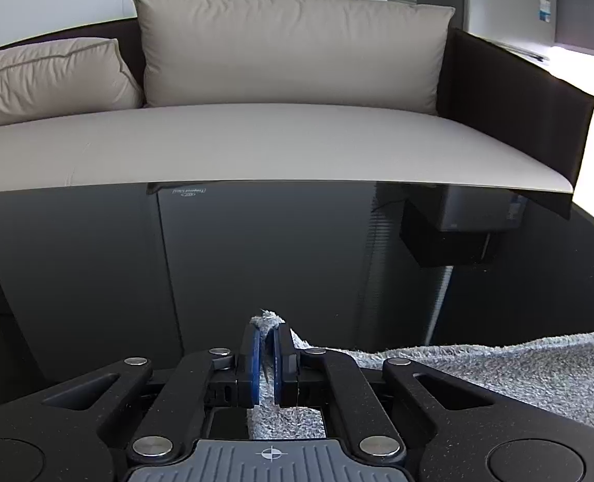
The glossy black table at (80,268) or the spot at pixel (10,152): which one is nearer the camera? glossy black table at (80,268)
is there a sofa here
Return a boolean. True
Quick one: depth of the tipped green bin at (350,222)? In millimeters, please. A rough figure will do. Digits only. Not in view.
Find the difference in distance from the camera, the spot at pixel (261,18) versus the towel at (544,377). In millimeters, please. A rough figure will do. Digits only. 773
